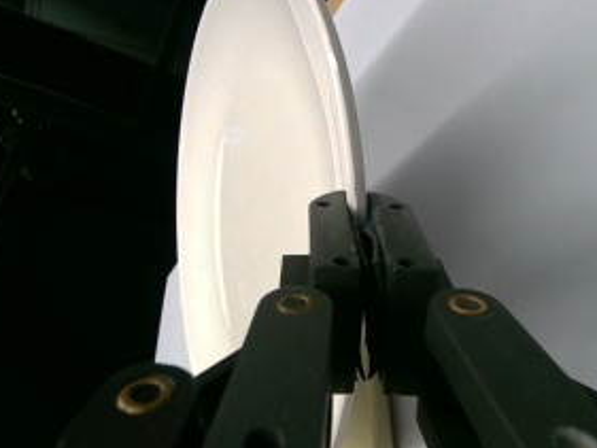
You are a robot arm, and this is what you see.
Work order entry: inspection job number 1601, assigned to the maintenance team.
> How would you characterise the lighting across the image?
The lighting is uneven, with the left side in deep darkness and the right side considerably brighter.
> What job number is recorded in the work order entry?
The recorded job number is 1601.
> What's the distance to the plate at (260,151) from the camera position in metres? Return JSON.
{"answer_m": 0.211}
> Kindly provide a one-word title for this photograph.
Grasp
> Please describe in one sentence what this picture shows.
A black robotic gripper is holding a white plate by its rim, with a pale surface on one side and a dark area on the other.
